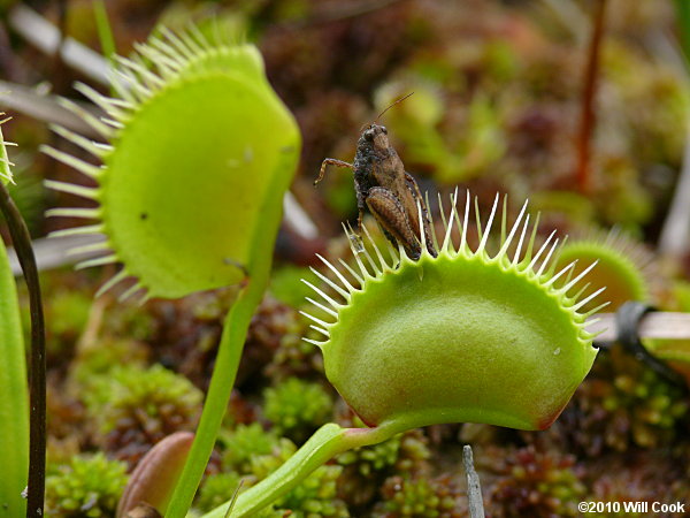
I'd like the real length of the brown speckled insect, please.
about 11 mm
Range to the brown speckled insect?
about 92 mm
